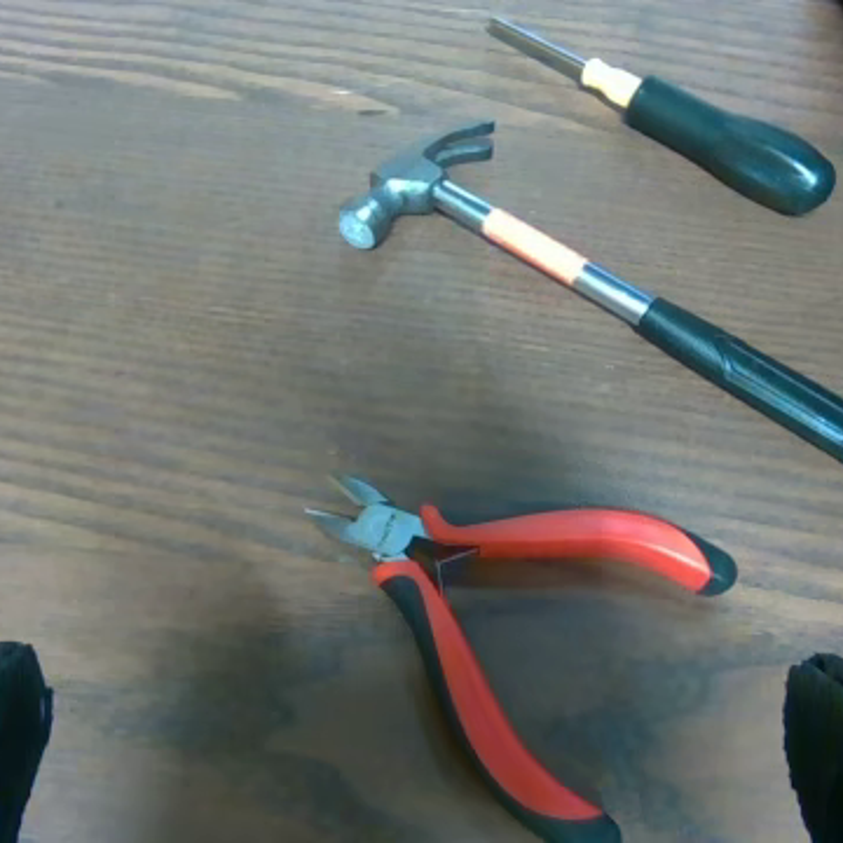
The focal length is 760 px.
Question: Looking at the gripper, is the red pliers located at (567, 535) off to its left or its right? Tell me briefly.
Answer: It's right for the red pliers located at (567, 535).

Question: Left or right: which way must the jaws travel to line up with the screwdriver located at (766, 162)? Tell me briefly.
Answer: I'd say right.

Question: Forward gap along the tool axis between gripper tips and the red pliers located at (567, 535)? Tell me briefly.
Answer: Approximately 3.6 inches.

